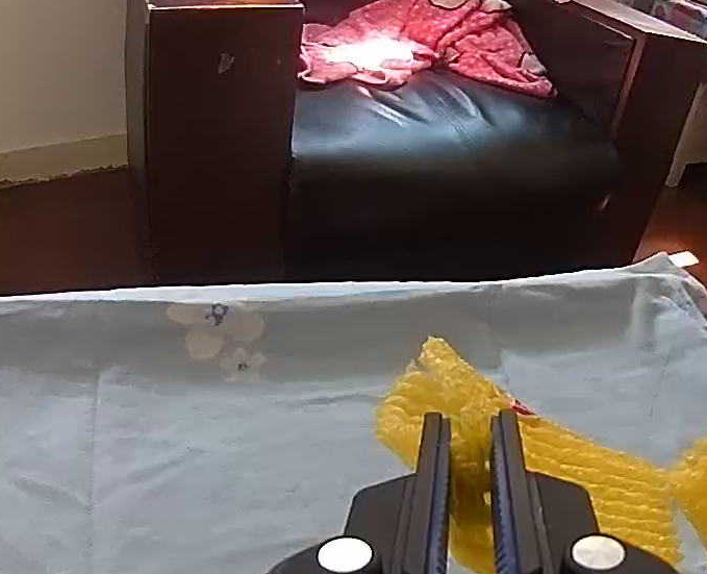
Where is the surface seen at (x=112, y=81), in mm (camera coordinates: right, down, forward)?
(-566, -456, 1349)

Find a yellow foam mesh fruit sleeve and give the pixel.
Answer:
(585, 473)

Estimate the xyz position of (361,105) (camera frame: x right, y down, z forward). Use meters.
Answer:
(0.008, -0.270, 0.939)

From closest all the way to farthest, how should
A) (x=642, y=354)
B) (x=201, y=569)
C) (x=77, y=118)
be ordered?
(x=201, y=569), (x=642, y=354), (x=77, y=118)

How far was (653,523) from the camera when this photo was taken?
13.5 cm

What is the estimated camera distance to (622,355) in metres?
0.351

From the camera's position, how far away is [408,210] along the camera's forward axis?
0.893 meters

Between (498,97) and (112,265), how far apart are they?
77.7cm

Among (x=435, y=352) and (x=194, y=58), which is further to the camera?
(x=194, y=58)

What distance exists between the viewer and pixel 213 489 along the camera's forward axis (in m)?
0.264

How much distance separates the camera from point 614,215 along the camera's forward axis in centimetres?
109.0

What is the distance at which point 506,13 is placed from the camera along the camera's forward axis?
3.835 feet

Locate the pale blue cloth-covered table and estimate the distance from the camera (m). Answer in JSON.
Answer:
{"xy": [59, 482], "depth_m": 0.254}

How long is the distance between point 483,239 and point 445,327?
65.8cm

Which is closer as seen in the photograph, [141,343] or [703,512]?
[703,512]

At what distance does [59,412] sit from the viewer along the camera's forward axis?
0.930ft

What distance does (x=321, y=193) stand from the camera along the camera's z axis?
83.0 centimetres

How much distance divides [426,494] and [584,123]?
1.047 meters
